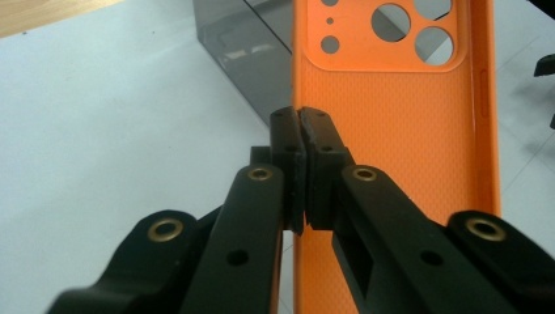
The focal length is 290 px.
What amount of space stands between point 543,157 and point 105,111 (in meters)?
0.443

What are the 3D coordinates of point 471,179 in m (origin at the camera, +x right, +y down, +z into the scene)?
(0.072, 0.008, 0.105)

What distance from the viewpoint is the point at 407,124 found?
0.349 ft

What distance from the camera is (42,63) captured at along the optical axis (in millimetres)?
249

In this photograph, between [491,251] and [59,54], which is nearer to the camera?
[491,251]

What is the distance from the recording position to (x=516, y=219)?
27.0 cm

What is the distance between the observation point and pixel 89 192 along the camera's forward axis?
0.212 metres

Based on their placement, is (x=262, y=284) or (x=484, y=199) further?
(x=484, y=199)

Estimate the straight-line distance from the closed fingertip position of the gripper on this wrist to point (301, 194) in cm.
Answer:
3.2

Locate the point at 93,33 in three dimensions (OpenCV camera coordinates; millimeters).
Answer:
(-177, -119, 271)

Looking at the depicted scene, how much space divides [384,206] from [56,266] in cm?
22.4

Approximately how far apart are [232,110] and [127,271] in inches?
8.76

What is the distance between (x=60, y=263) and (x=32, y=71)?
0.169 meters

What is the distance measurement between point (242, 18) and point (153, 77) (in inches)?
4.51

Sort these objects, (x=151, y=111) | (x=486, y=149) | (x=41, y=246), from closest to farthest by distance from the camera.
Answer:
1. (x=486, y=149)
2. (x=41, y=246)
3. (x=151, y=111)

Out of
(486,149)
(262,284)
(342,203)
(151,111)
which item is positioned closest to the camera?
(262,284)

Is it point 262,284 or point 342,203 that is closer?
point 262,284

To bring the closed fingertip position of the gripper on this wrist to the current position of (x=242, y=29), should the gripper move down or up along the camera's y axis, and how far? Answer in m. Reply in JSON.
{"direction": "up", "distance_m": 0.088}

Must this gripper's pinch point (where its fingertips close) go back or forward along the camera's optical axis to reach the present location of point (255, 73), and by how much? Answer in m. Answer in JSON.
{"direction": "forward", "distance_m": 0.115}

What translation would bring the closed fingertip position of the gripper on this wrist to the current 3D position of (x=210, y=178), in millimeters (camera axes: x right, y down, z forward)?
(-60, 22, 125)

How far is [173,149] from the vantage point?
9.35 inches

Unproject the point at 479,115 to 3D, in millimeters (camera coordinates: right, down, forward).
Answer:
(74, -15, 104)

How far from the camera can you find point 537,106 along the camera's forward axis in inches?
13.32

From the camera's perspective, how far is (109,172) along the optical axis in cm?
22.1

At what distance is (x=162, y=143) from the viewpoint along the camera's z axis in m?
0.238

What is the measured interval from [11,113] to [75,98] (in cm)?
4.6

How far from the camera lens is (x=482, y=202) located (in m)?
0.104
